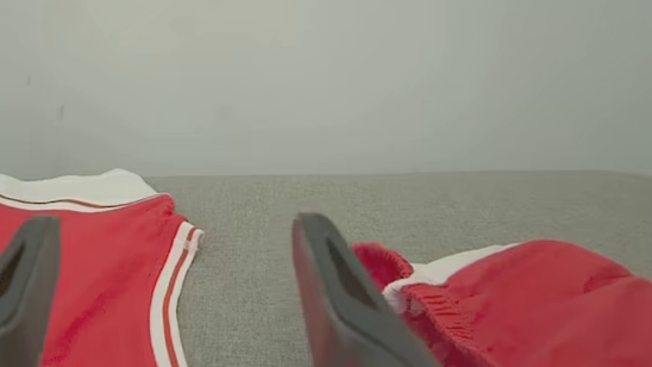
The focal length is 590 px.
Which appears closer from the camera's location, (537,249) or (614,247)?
(537,249)

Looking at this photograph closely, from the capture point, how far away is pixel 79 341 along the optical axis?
27.3 cm

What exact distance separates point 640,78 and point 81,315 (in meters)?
0.572

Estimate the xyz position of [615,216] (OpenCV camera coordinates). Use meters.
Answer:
(0.193, 0.022, 0.448)

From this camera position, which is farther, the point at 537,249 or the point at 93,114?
the point at 93,114

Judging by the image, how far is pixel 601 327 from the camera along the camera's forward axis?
0.265 m

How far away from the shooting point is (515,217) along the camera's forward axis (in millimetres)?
424

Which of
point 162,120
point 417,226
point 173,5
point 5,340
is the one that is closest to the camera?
point 5,340

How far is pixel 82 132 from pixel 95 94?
4.8cm

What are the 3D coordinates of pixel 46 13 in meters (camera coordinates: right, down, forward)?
(-0.274, -0.170, 0.535)

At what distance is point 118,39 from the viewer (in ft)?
1.822

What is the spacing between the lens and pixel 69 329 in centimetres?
27.4

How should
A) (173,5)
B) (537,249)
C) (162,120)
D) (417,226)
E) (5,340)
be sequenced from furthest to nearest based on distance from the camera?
1. (162,120)
2. (173,5)
3. (417,226)
4. (537,249)
5. (5,340)

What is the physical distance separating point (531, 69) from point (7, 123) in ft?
1.776

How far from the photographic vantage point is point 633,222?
44.1 cm

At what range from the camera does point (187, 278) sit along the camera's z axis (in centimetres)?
32.8

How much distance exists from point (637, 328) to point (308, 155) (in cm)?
39.9

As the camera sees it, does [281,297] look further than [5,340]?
Yes

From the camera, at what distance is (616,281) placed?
292mm

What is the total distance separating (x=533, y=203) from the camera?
450 millimetres

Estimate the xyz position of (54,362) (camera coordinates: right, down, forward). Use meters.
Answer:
(-0.126, 0.085, 0.256)

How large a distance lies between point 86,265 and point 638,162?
0.578m

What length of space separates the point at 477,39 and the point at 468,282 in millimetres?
387
